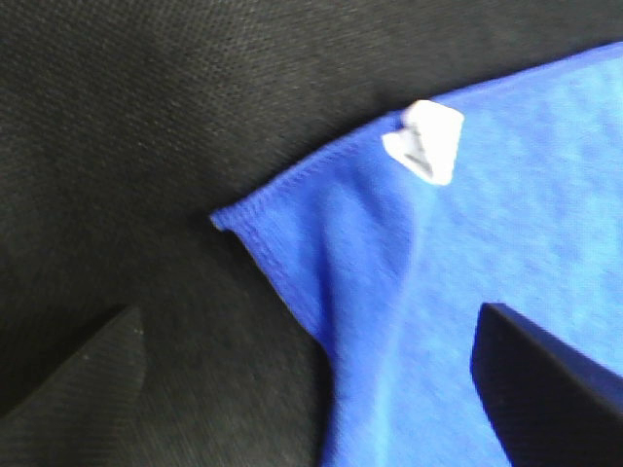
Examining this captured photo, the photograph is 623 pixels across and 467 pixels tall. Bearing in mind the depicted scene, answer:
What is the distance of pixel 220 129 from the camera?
0.135 m

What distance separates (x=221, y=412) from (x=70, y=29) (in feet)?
0.354

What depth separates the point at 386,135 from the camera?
15.0 cm

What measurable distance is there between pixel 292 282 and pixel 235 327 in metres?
0.021

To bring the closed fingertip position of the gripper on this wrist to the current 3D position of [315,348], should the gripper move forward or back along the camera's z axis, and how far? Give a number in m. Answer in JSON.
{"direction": "forward", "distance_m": 0.026}

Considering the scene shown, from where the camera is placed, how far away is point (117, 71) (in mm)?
124

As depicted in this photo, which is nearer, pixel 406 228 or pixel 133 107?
pixel 133 107

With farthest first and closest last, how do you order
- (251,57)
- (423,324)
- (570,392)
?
1. (423,324)
2. (251,57)
3. (570,392)

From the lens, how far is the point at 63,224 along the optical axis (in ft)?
0.392

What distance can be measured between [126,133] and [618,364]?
0.208 m

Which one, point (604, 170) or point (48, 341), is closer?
point (48, 341)

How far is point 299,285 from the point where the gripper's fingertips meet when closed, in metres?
0.023

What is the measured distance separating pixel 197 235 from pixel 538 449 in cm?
9.3

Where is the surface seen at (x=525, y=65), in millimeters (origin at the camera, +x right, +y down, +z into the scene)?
(79, -54, 177)

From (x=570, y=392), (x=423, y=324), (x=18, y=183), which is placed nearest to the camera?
(x=570, y=392)

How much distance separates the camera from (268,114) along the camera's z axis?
140 millimetres

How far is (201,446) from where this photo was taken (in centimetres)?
13.3

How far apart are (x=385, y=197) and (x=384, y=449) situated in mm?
81

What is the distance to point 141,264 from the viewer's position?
0.127 meters

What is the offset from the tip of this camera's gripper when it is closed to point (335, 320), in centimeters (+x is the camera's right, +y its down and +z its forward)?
(0.8, 0.1, 2.4)

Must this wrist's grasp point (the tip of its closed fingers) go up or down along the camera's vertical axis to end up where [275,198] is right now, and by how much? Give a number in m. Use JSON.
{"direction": "up", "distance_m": 0.036}

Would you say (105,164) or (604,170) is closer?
(105,164)

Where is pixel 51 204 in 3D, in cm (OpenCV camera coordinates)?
(-6.3, -0.2, 11.8)

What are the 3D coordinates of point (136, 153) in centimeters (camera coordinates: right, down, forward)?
(-4.5, -1.5, 12.6)

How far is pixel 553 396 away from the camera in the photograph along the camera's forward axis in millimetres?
79

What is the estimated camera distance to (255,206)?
0.448ft
